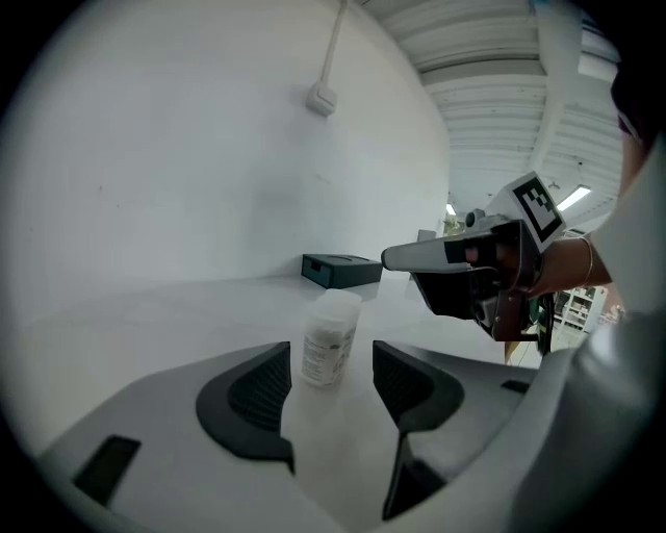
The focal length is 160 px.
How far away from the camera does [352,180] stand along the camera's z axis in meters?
0.549

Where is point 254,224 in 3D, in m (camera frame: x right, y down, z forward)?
(-0.201, -0.108, 0.369)

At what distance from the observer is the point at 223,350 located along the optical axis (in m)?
0.156

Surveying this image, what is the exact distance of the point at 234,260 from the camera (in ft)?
1.172

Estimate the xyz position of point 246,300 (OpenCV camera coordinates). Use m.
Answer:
(-0.172, 0.066, 0.284)

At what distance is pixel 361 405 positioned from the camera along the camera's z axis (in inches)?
4.75

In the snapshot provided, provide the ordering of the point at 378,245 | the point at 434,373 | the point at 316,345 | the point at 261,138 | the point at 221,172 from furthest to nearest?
the point at 378,245
the point at 261,138
the point at 221,172
the point at 316,345
the point at 434,373

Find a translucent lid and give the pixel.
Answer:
[338,302]

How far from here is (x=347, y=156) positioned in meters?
0.504

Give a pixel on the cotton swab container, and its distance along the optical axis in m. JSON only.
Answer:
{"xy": [329, 344], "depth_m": 0.116}

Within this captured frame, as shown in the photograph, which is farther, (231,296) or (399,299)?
(399,299)

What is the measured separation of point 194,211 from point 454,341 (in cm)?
59.4

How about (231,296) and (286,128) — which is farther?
(286,128)

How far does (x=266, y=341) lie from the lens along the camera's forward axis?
0.191 meters

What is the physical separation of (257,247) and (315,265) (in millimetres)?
165

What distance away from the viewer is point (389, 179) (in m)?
0.710

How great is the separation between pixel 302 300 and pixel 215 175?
346mm

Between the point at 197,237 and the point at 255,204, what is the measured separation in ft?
0.525

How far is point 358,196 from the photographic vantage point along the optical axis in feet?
1.935
